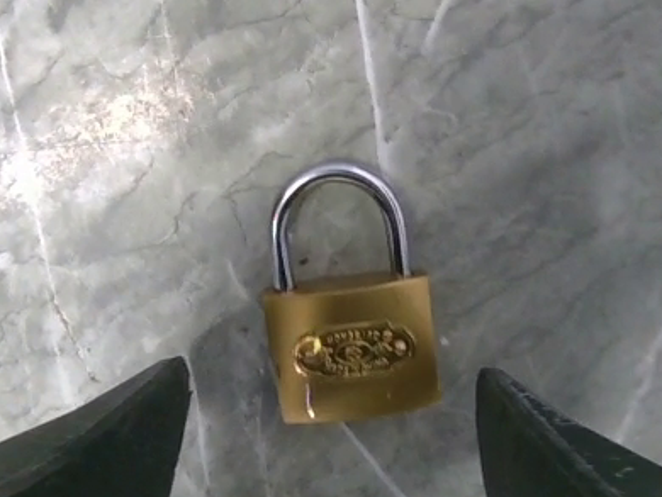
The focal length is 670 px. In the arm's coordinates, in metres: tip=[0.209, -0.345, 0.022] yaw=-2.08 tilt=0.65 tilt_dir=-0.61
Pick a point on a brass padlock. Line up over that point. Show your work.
Brass padlock: at (350, 336)
Going straight down, the gripper lands at: (331, 378)
Offset right in the picture ≈ 0.004 m
Offset up in the picture ≈ 0.010 m
Picture right, in the arm's axes = (cos(yaw), sin(yaw)) = (cos(-2.08), sin(-2.08)) = (-0.487, -0.873)
Picture up, in the arm's axes = (-sin(yaw), cos(yaw)) = (0.873, -0.487)
Move = offset right · picture right + offset up · picture up = 0.004 · (-0.487, -0.873) + 0.010 · (0.873, -0.487) = (0.007, -0.008) m
New position = tip + move = (0.209, -0.345) + (0.007, -0.008) = (0.216, -0.353) m
Distance to move = √(0.007² + (-0.008)²) = 0.011 m
Lined up before the move (within 0.02 m)? 0.011 < 0.02, so yes
